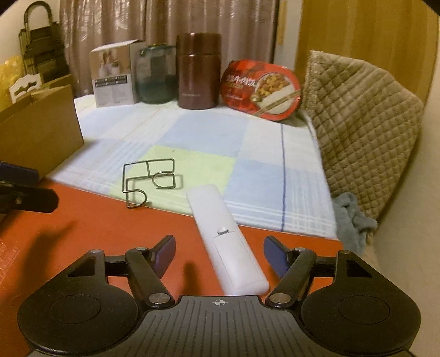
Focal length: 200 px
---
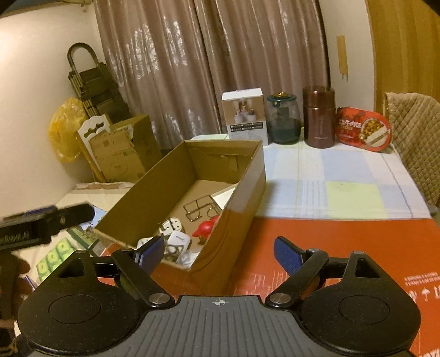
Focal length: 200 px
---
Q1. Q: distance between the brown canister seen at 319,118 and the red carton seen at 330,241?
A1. 15.8 in

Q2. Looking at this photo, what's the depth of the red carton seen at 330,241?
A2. 13.6 in

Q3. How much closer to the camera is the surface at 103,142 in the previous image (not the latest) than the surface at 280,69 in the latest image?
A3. 35.7 in

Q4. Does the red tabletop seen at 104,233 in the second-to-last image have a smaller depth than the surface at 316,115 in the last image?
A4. yes

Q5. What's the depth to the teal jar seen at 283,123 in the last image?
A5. 24.8 in

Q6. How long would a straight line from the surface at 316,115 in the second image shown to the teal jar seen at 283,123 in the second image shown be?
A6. 4.6 in

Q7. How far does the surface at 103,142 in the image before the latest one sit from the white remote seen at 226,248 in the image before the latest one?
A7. 12.9 in

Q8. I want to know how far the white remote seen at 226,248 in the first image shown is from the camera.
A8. 7.1 in

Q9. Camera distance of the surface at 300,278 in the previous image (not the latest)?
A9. 2.7 in

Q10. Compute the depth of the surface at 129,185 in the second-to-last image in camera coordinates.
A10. 10.3 in

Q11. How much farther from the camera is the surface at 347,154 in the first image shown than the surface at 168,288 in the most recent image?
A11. 8.4 in

